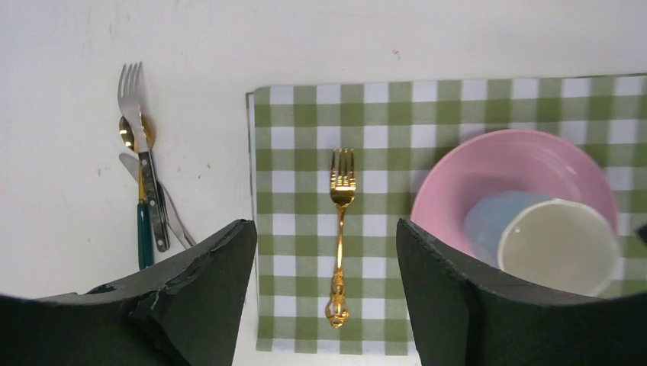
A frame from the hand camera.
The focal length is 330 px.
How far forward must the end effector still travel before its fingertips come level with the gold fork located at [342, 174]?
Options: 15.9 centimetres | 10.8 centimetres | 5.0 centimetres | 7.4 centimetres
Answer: 15.9 centimetres
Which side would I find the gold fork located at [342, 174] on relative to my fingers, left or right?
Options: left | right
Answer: right
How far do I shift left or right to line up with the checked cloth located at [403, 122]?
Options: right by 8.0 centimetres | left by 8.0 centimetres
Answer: right by 8.0 centimetres
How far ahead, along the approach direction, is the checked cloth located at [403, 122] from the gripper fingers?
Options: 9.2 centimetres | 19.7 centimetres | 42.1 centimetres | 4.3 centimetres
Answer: 19.7 centimetres
